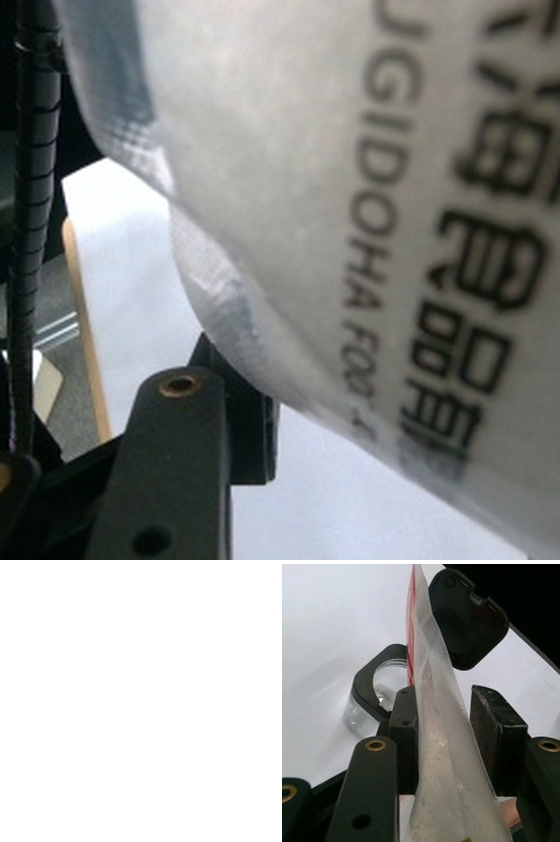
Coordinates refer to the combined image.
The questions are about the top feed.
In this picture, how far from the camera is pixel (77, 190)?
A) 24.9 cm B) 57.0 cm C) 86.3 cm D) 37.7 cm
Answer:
D)
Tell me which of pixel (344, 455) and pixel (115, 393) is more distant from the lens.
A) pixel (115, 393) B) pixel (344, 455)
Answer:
A)
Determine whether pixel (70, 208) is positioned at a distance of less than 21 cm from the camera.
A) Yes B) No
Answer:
B)
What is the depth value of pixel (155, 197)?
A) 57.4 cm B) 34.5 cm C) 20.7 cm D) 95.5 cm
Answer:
B)
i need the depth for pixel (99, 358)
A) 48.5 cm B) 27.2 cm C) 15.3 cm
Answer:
B)
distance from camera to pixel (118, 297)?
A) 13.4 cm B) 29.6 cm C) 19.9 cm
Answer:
B)
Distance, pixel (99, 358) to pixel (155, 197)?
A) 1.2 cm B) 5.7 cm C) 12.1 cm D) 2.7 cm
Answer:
C)
